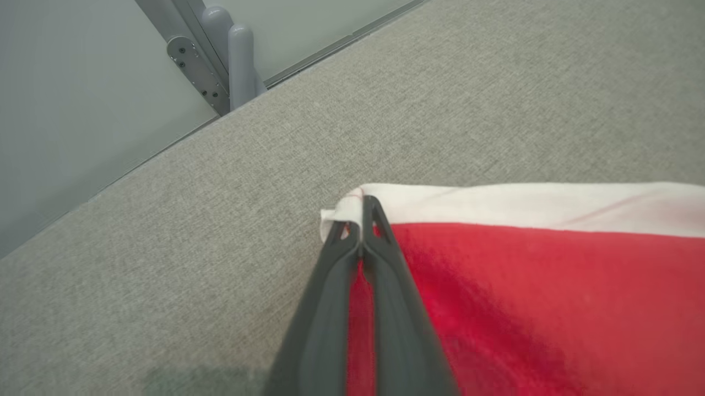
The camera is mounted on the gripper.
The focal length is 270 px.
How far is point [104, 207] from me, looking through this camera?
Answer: 14.2 centimetres
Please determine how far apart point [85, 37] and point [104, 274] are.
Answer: 32.0 centimetres
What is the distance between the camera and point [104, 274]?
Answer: 12.2 centimetres
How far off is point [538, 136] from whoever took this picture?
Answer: 14.4 centimetres
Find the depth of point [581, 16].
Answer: 19.0 centimetres
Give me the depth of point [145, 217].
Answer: 13.5 centimetres
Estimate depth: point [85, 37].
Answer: 28.1 centimetres
